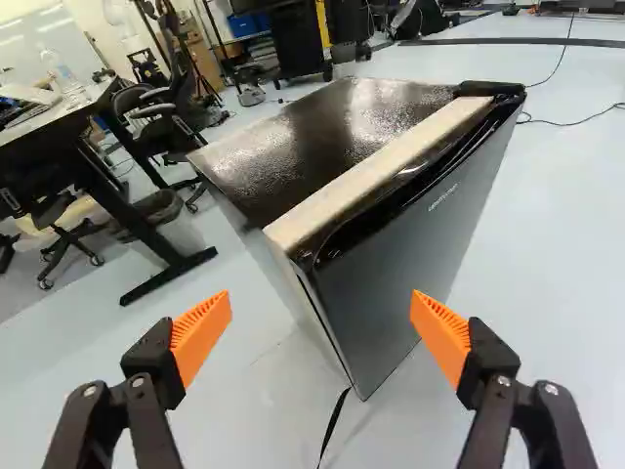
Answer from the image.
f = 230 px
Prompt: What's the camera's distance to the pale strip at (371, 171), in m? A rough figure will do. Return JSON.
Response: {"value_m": 0.30}

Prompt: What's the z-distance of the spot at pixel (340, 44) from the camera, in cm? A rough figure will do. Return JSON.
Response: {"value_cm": 353}

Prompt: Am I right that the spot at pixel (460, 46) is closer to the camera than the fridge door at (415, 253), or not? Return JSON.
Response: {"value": false}

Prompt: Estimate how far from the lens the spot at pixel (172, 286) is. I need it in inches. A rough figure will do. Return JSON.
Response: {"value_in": 52}

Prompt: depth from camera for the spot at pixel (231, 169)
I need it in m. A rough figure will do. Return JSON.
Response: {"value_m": 0.39}

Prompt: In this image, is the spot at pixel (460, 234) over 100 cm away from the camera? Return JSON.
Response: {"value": false}

